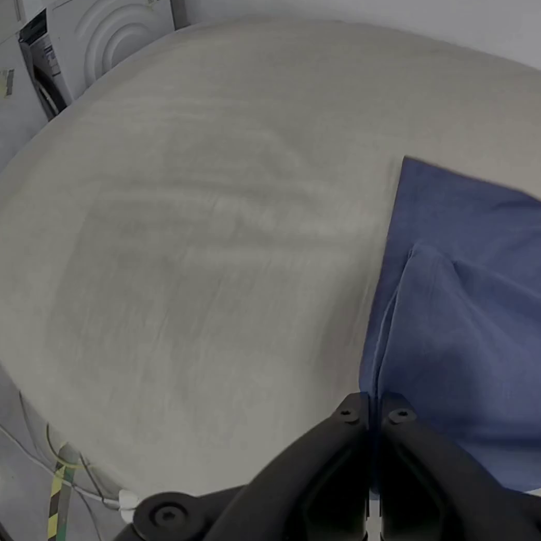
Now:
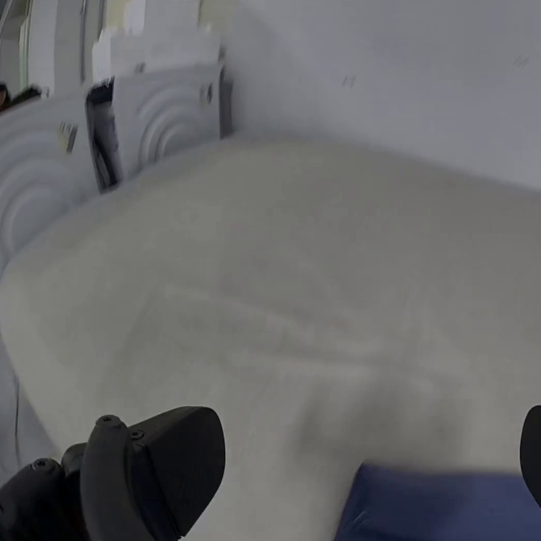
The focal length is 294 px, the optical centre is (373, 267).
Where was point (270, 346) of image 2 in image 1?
[222, 233]
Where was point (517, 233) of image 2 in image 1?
[517, 103]
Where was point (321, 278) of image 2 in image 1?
[283, 146]
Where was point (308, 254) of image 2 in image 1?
[268, 123]
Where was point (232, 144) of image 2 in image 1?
[186, 33]
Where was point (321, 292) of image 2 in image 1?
[284, 162]
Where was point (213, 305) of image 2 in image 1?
[157, 198]
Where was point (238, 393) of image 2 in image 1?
[186, 298]
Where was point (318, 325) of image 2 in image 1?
[280, 200]
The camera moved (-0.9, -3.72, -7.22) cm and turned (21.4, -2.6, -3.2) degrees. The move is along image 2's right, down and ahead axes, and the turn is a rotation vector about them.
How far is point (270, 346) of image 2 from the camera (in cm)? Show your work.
Match in image 1: (222, 233)
Lens distortion: too large to triangulate
Depth ≈ 32.4 cm
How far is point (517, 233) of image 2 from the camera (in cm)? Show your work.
Match in image 1: (517, 103)
Lens distortion: too large to triangulate
Depth ≈ 63.8 cm
